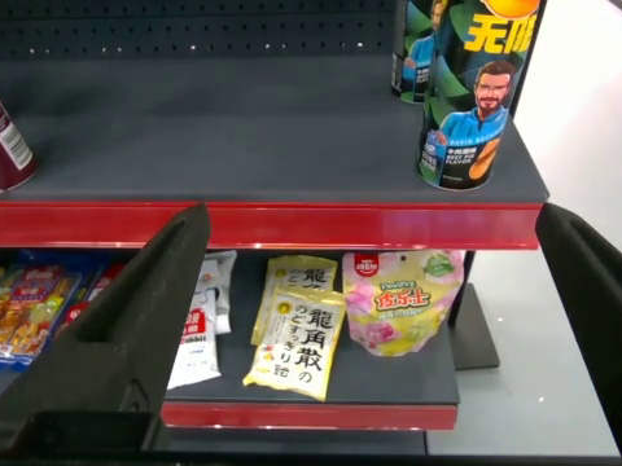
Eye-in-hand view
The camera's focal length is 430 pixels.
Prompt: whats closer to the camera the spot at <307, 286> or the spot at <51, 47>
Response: The spot at <51, 47>.

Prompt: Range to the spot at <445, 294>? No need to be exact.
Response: Roughly 0.62 m.

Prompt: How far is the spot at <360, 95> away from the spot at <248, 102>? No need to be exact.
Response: Roughly 0.13 m.

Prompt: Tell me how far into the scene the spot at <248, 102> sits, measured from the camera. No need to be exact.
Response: Roughly 0.48 m.

